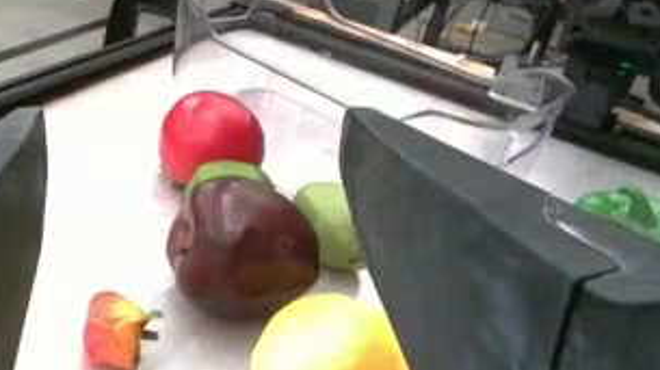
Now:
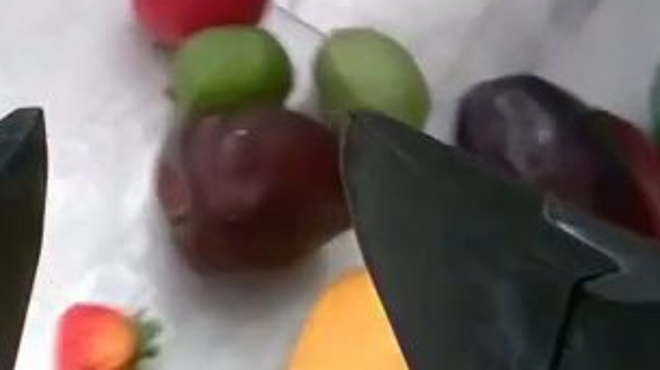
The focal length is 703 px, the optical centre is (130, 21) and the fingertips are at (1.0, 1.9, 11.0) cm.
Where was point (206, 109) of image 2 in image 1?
[209, 180]
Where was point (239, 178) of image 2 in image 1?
[232, 217]
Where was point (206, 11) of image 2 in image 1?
[216, 151]
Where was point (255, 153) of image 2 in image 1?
[245, 203]
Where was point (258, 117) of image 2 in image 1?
[248, 184]
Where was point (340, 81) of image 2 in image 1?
[312, 207]
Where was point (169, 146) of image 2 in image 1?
[182, 208]
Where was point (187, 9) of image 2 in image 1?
[200, 149]
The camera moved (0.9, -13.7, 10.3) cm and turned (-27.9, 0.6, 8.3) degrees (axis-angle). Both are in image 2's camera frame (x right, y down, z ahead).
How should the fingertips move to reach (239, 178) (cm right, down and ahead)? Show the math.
Same point in image 1: (232, 217)
Lens distortion: small
With the camera's turn undone = (232, 217) rotated by (27.9, -0.6, -8.3) degrees = (225, -148)
Parallax in y = -148 − 178 = -326 px
Pixels from centre = -148 − 21 = -169 px
Depth = (focal length × move down − pixels from centre × move ahead) ÷ parallax = (703 × (-13.7) − (-169) × 10.3) ÷ (-326) = (-9631.1 − (-1740.7)) ÷ (-326) = -7890.4 ÷ (-326) = 24.2 cm
Right of the camera = (x − centre x) × depth ÷ focal length = (239 − 130) × 24.2 ÷ 703 = 3.8 cm
Down from the camera = (y − centre y) × depth ÷ focal length = (178 − 21) × 24.2 ÷ 703 = 5.4 cm
Offset = (right, down, depth) − fingertips = (3.8, 5.4, 24.2) − (1.0, 1.9, 11.0) = (2.8, 3.5, 13.2) cm
Between the fingers? no
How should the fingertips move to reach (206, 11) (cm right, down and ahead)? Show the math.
Same point in image 1: (216, 151)
Lens distortion: small
With the camera's turn undone = (216, 151) rotated by (27.9, -0.6, -8.3) degrees = (204, -212)
Parallax in y = -212 − 11 = -223 px
Pixels from centre = -212 − 21 = -233 px
Depth = (focal length × move down − pixels from centre × move ahead) ÷ parallax = (703 × (-13.7) − (-233) × 10.3) ÷ (-223) = (-9631.1 − (-2399.9)) ÷ (-223) = -7231.2 ÷ (-223) = 32.4 cm
Right of the camera = (x − centre x) × depth ÷ focal length = (206 − 130) × 32.4 ÷ 703 = 3.5 cm
Down from the camera = (y − centre y) × depth ÷ focal length = (11 − 21) × 32.4 ÷ 703 = -0.5 cm
Offset = (right, down, depth) − fingertips = (3.5, -0.5, 32.4) − (1.0, 1.9, 11.0) = (2.5, -2.4, 21.4) cm
Between the fingers? no
